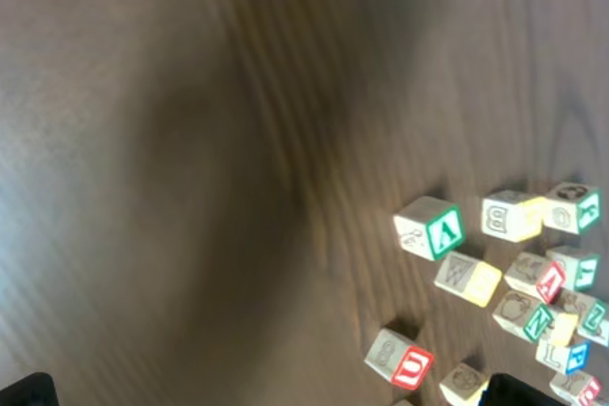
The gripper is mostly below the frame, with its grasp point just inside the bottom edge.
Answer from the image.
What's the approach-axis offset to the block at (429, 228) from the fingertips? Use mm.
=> Roughly 191 millimetres ahead of the tips.
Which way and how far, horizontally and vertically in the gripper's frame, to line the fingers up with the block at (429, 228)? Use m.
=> The in-plane displacement from the gripper axis to the block at (429, 228) amounts to 0.107 metres to the right and 0.044 metres down.
